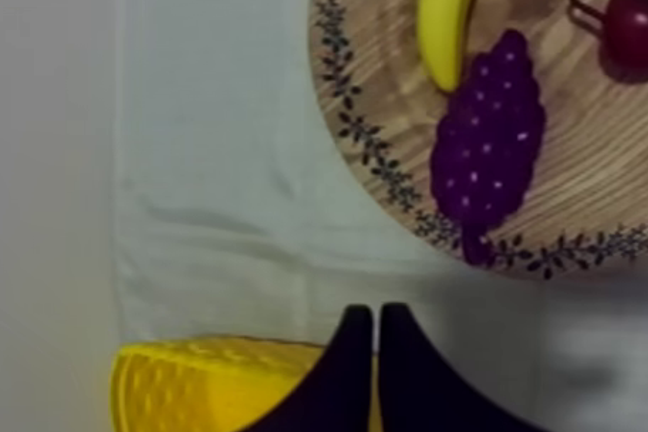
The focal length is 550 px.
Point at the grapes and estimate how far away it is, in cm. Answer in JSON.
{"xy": [488, 145], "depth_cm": 29.2}
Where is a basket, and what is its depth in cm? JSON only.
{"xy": [189, 392], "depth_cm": 46.0}
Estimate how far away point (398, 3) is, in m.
0.36
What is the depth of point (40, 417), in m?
0.45
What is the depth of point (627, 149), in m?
0.31
